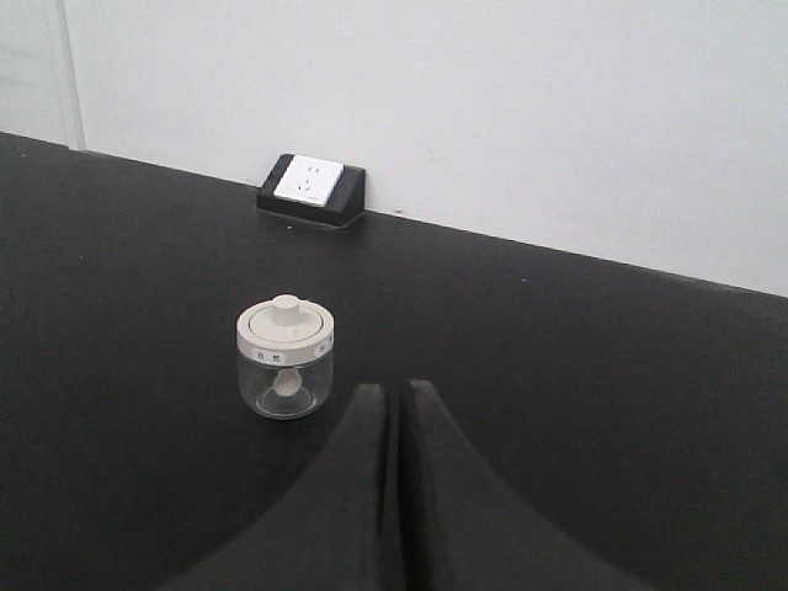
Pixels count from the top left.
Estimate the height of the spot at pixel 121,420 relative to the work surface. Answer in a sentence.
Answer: Its height is 0 mm.
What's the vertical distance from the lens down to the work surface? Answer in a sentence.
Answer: The camera is at 354 mm.
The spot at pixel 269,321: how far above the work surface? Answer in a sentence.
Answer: Its height is 84 mm.
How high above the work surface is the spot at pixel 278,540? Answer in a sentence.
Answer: Its height is 289 mm.
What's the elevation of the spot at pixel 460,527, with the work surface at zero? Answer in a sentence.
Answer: It's 293 mm up.
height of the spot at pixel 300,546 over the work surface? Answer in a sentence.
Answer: It's 291 mm up.
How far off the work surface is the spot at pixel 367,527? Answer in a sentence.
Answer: Its height is 293 mm.
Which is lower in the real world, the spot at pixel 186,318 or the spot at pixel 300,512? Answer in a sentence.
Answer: The spot at pixel 186,318 is lower.
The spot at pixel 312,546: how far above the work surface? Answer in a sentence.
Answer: It's 291 mm up.
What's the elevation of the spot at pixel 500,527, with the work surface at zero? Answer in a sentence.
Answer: Its height is 293 mm.
